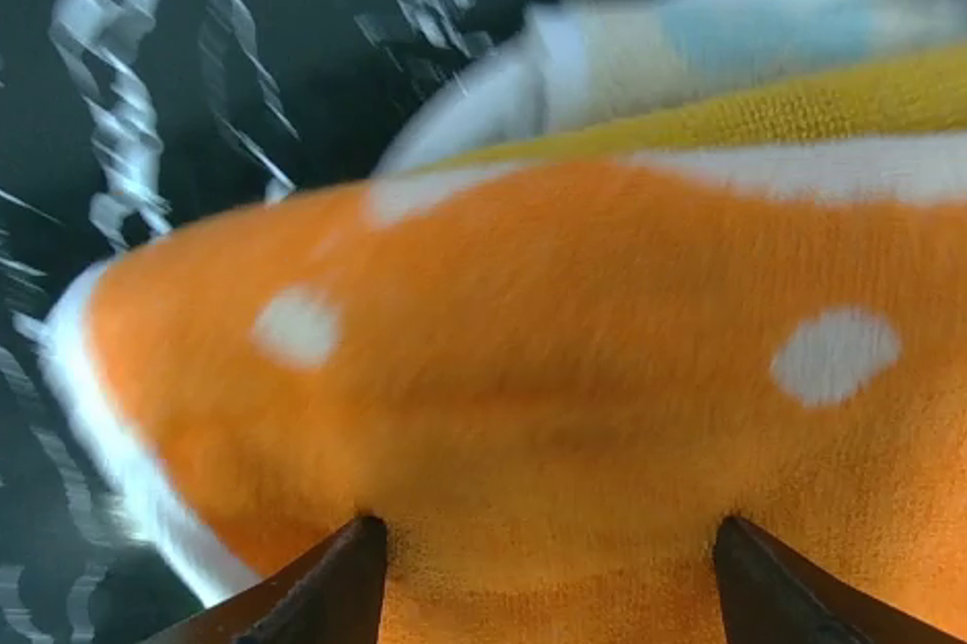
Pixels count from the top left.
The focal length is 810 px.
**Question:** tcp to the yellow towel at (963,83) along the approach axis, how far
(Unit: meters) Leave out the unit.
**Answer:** 0.055

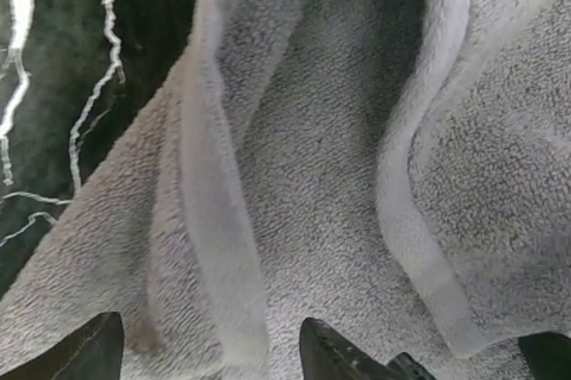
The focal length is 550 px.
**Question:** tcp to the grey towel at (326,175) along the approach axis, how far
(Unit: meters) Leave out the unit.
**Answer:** 0.050

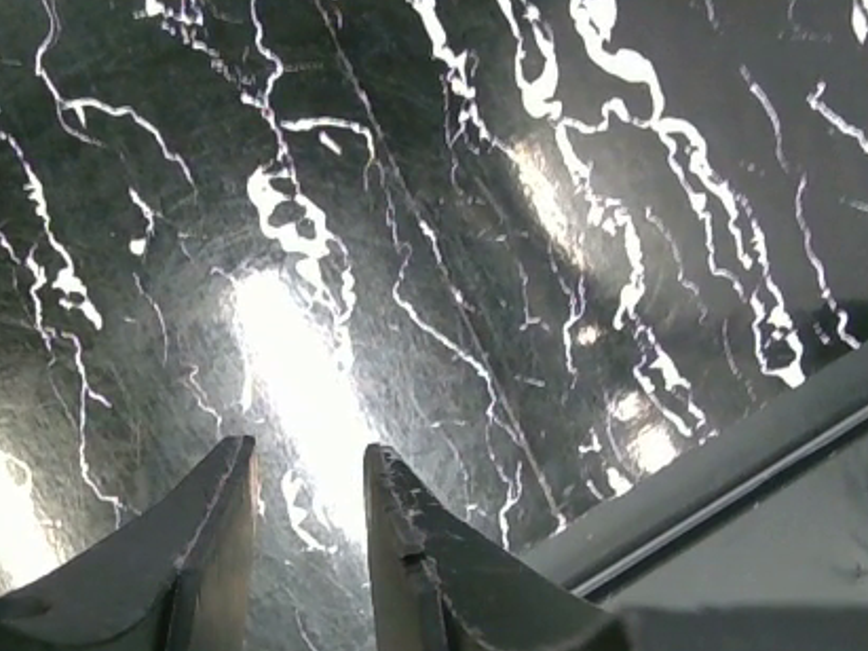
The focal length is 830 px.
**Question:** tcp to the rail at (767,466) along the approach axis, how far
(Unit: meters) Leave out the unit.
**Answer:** 0.134

